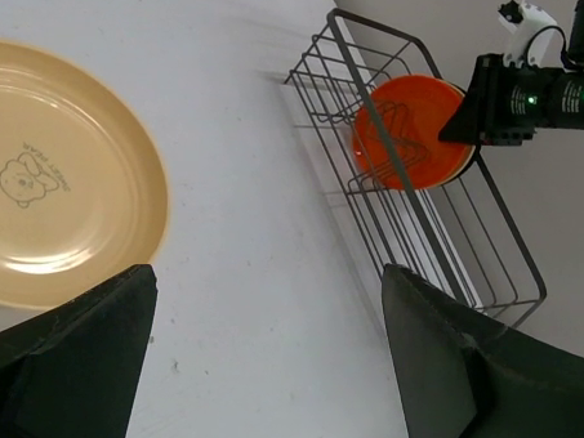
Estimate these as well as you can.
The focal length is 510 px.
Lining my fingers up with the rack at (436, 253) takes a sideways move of 158 mm to the right.
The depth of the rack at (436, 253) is 502 mm.
